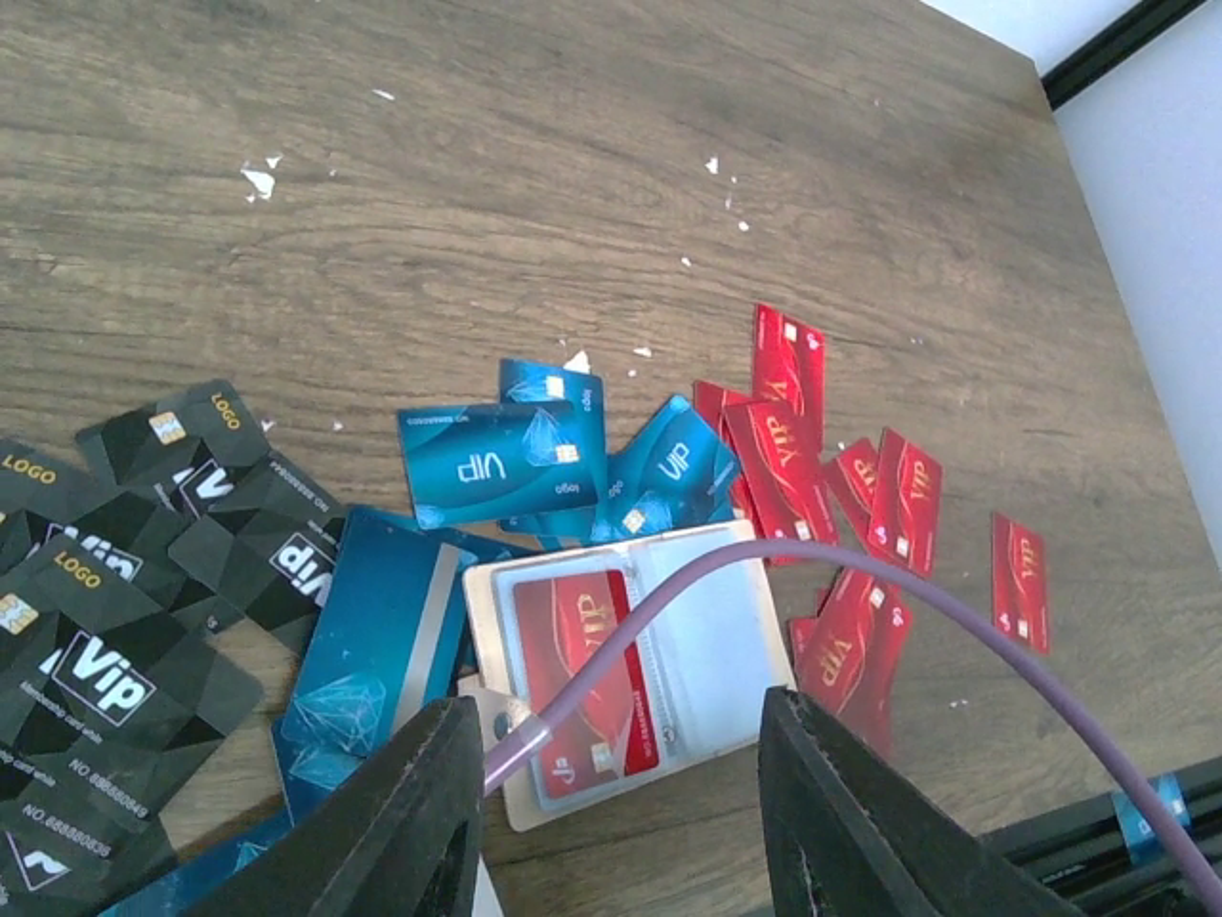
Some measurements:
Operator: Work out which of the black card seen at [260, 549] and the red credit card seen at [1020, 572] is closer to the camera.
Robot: The closer one is the black card.
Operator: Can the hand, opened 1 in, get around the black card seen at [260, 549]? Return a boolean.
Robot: false
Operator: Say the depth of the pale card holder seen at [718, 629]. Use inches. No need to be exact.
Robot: Depth: 14 in.
